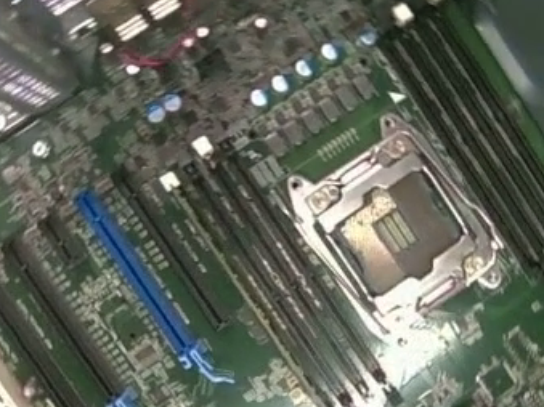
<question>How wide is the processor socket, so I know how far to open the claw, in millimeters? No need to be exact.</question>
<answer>75</answer>
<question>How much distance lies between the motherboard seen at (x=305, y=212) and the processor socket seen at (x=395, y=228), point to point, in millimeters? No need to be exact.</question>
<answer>46</answer>
